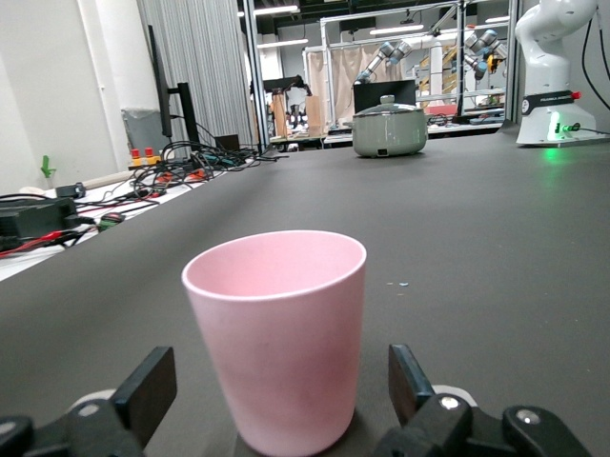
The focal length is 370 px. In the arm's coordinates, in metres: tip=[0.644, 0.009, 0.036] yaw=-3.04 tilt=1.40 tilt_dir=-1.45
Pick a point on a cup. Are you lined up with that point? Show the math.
Cup: pixel (277, 333)
Spot straight below the gripper: (293, 426)
Gap right in the image: about 0.005 m (measured in the arm's xy plane; from this camera angle, the point appears left of the landing spot)
Gap up in the image: about -0.031 m (measured in the arm's xy plane; from this camera angle, the point appears above the landing spot)
Image right, in the arm's axes = (cos(yaw), sin(yaw)) = (cos(-3.04), sin(-3.04)) = (-0.995, -0.101)
Image up, in the arm's axes = (-sin(yaw), cos(yaw)) = (0.101, -0.995)
Move = gap right * image right + gap up * image up = 0.005 * (-0.995, -0.101) + (-0.031) * (0.101, -0.995) = (-0.008, 0.030) m
Target = tip + move = (0.644, 0.009) + (-0.008, 0.030) = (0.636, 0.039) m
Distance to move = sqrt((-0.008)^2 + 0.030^2) = 0.031 m
Lined up (within 0.02 m)? 0.031 >= 0.02, so no
